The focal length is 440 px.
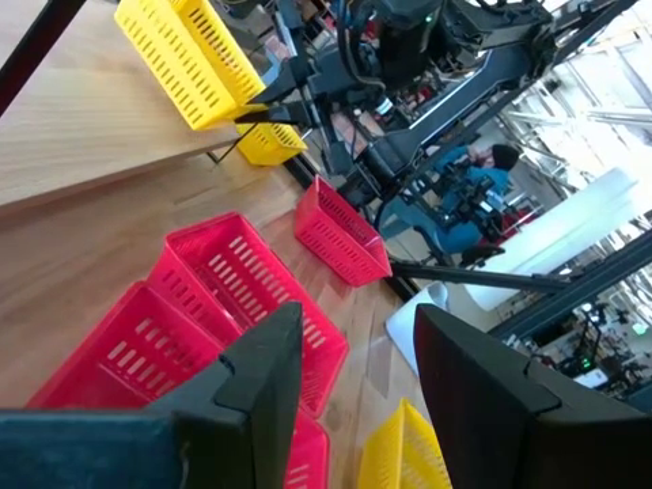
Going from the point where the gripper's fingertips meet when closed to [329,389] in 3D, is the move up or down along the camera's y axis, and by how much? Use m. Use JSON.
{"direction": "down", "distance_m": 0.082}

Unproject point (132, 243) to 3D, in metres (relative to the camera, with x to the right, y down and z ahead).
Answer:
(-0.149, 0.000, 0.337)

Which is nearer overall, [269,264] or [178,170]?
[269,264]

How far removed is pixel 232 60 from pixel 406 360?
0.463m

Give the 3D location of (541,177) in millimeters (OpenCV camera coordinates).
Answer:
(1688, -526, 3435)

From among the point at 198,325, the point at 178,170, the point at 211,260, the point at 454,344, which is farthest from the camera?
the point at 178,170

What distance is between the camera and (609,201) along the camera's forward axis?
119.71 inches

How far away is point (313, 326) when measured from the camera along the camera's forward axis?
1.255ft

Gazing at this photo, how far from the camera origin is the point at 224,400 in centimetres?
6.0

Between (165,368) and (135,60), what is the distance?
13.62 inches

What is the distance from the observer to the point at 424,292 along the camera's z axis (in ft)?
2.076

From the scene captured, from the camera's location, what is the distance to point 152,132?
1.268 feet

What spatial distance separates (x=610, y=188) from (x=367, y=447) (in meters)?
3.339

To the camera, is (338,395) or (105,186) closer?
(105,186)

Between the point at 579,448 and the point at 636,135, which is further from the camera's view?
the point at 636,135

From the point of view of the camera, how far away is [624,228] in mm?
3222

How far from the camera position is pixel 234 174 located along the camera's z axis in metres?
0.569

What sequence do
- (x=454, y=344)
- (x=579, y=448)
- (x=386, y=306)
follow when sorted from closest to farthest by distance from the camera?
(x=579, y=448) < (x=454, y=344) < (x=386, y=306)

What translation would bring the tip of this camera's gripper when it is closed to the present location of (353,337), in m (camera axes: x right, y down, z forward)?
(0.024, 0.096, 0.438)

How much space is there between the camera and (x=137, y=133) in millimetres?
367

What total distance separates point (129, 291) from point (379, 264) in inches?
17.36

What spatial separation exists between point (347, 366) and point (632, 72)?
394.6 centimetres

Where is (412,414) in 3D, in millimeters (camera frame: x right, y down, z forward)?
(79, 155, 398)

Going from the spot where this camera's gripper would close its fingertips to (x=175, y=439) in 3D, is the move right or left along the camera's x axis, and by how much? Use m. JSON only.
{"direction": "left", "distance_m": 0.022}

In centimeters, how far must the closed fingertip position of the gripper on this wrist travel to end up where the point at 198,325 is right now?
16.8

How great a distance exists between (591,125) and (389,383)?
12.763ft

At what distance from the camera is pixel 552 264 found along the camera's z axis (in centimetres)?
316.7
